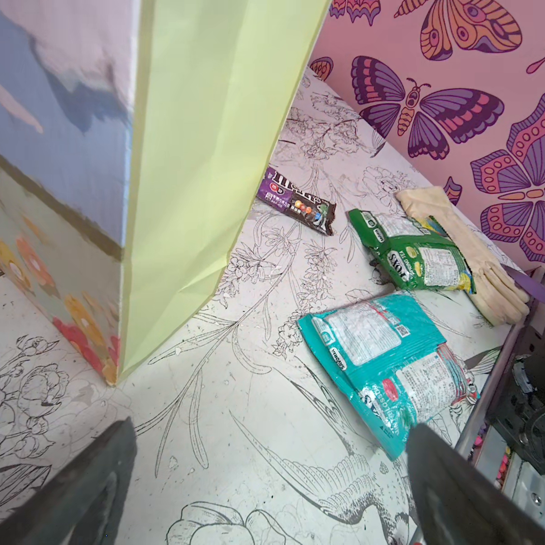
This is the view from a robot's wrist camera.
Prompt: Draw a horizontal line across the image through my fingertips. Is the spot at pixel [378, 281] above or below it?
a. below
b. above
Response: b

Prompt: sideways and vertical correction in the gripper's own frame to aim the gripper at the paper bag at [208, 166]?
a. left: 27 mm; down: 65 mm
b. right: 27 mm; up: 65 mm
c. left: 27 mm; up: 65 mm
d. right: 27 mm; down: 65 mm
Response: c

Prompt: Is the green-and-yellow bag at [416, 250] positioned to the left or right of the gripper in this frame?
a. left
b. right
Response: b

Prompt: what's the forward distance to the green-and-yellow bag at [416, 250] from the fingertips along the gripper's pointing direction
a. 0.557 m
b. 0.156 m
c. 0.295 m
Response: c

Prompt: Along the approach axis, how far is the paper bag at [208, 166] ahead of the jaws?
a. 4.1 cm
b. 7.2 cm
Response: b

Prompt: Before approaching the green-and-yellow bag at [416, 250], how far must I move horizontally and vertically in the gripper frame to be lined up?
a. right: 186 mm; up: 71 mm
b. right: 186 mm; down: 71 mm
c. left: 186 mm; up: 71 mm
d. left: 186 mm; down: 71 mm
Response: b

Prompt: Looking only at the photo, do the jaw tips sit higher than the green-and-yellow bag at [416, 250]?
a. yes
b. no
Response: b

